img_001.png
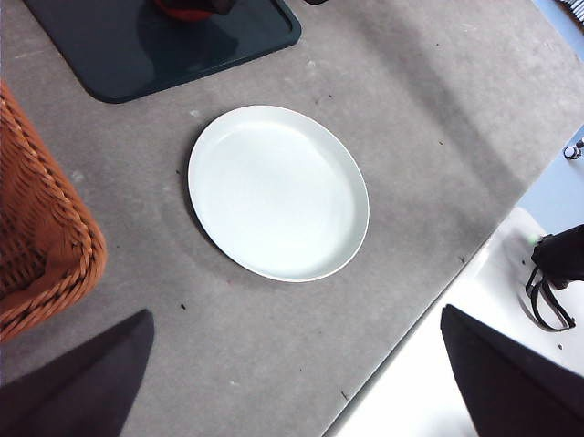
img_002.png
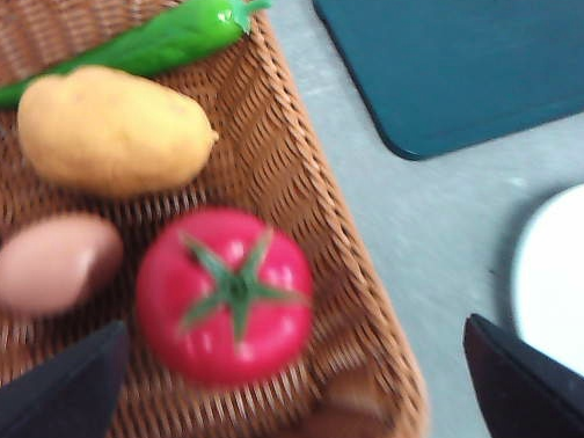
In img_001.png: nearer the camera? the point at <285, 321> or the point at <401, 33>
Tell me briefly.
The point at <285, 321>.
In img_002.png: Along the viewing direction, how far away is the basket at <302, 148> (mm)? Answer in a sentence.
I'd estimate 270 millimeters.
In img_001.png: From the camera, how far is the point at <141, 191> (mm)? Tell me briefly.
Somewhere near 359 millimeters.
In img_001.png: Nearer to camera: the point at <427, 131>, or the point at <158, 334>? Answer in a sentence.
That would be the point at <158, 334>.
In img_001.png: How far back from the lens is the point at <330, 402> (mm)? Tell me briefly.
Close to 358 millimeters.
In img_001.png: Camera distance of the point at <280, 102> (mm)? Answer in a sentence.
That's 465 millimeters.
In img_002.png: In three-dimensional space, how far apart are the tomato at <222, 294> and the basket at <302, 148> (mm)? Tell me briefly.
91 millimeters
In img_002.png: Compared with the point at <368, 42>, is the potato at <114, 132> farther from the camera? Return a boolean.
false
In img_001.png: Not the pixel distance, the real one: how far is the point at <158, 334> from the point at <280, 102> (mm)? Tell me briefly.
roughly 278 millimeters
